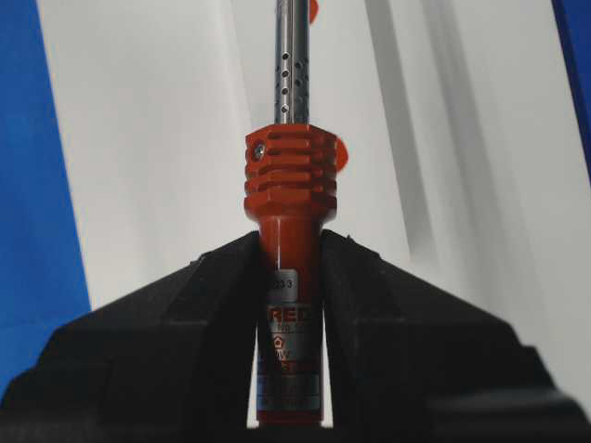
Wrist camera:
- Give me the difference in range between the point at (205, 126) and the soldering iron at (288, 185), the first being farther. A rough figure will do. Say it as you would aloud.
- twelve centimetres
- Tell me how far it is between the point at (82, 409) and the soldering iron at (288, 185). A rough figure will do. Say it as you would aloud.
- nine centimetres
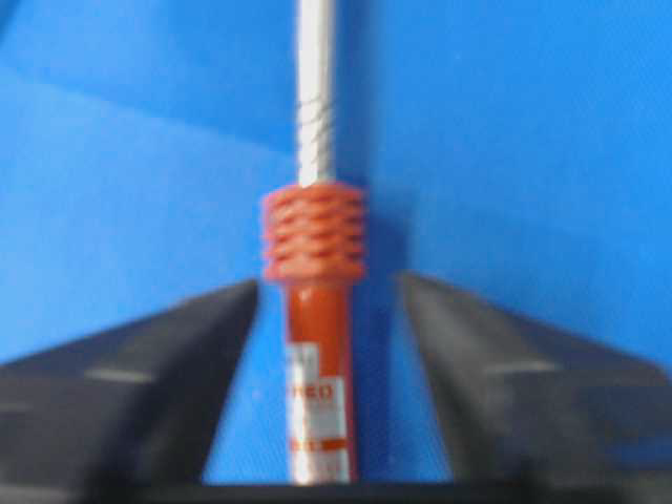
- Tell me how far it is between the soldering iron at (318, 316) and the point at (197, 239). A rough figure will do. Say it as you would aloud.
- four centimetres
